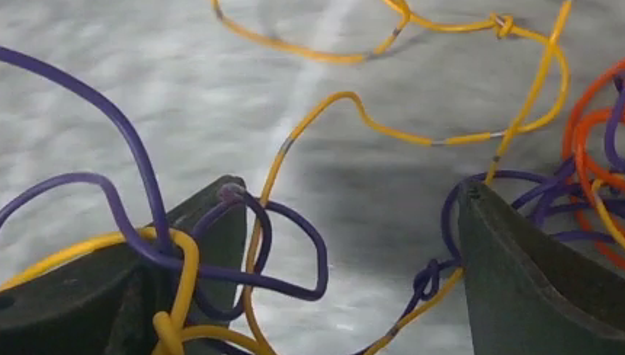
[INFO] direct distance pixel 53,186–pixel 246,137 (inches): 2.6
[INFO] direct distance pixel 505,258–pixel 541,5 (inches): 3.1
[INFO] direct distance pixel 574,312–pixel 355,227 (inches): 4.1
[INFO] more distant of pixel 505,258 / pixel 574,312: pixel 505,258
